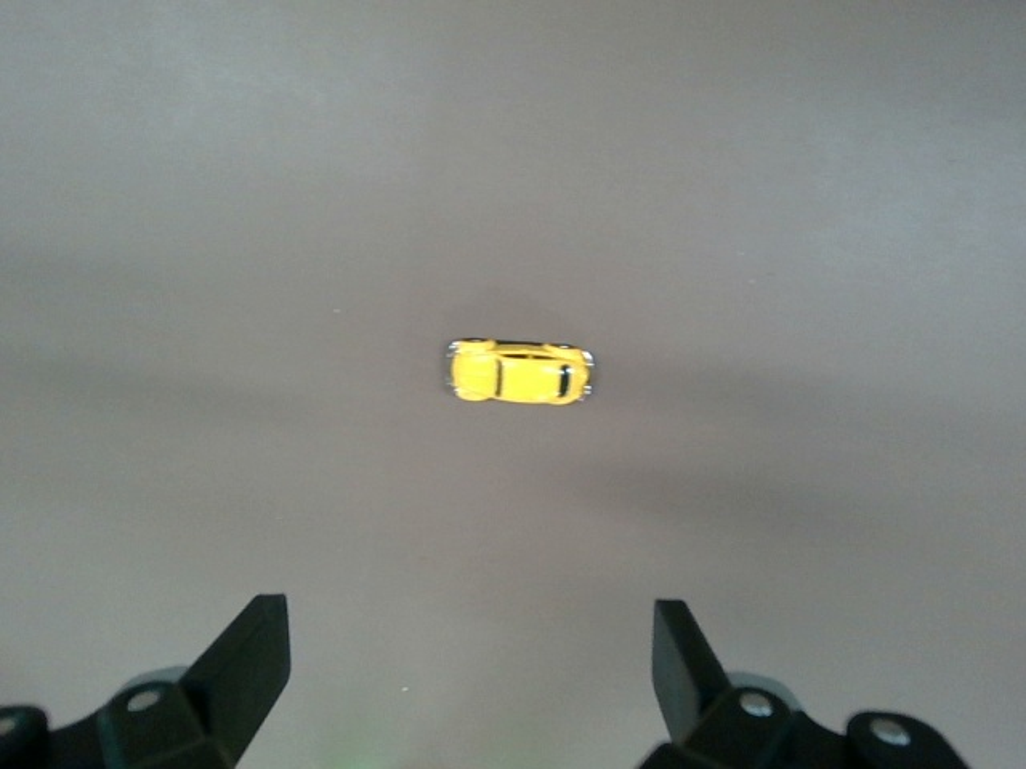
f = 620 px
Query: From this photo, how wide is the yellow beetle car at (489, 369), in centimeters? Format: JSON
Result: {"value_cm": 5}
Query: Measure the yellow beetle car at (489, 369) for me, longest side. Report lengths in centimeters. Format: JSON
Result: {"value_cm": 11}
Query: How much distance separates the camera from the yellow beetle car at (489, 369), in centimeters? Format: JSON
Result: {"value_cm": 47}
